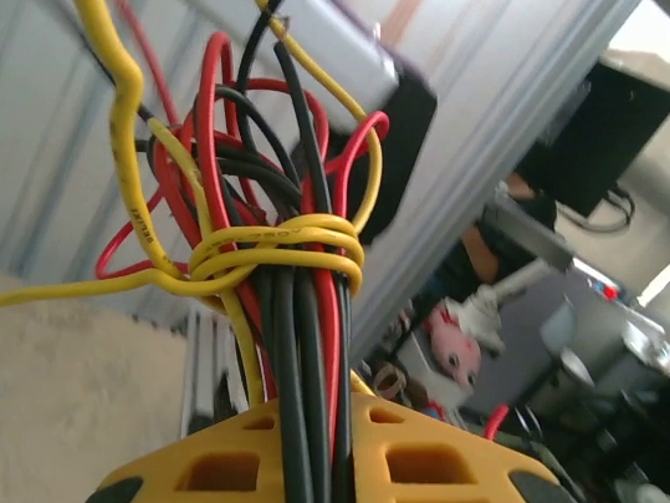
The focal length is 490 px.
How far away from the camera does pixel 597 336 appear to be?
273.8cm

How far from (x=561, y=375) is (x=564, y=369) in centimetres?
7.2

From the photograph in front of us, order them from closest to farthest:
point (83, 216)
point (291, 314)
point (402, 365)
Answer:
point (291, 314), point (83, 216), point (402, 365)

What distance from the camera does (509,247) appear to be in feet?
4.422

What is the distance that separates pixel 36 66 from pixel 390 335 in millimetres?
797

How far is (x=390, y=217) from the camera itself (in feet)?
1.146

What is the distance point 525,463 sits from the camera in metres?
0.067

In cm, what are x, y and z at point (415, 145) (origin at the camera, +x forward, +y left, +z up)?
(32.4, -5.4, 7.1)

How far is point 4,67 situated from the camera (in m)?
0.562

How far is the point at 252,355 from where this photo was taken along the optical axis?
9.1cm

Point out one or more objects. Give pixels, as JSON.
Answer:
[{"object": "cables", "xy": [284, 254]}]

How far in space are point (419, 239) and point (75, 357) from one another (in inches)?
21.36

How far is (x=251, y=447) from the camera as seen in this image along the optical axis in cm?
7.1

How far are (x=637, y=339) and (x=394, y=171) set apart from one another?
9.604ft

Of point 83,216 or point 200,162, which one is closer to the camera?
point 200,162

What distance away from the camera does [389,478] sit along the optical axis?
0.063 metres

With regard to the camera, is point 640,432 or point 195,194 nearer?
point 195,194

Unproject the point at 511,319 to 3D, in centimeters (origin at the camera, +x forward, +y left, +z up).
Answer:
(233.3, -83.4, -32.0)
